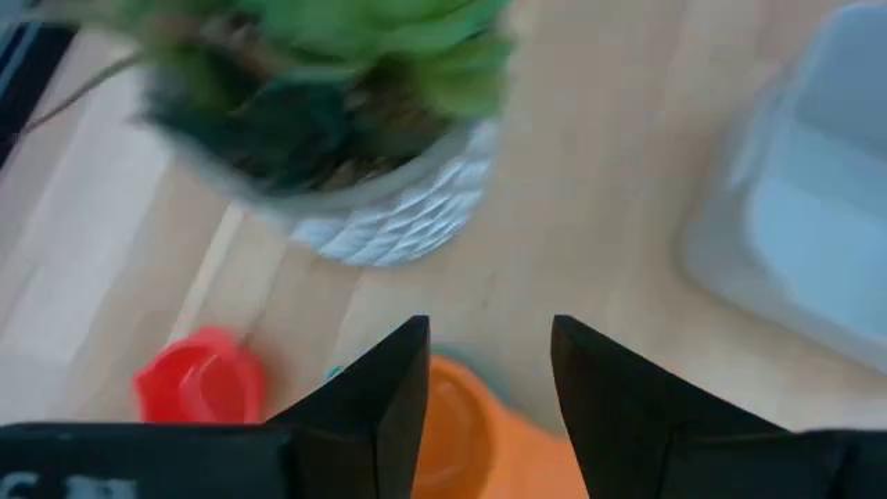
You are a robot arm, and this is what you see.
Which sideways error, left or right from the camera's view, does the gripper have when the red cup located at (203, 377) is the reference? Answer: right
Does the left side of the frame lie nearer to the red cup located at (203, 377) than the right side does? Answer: yes
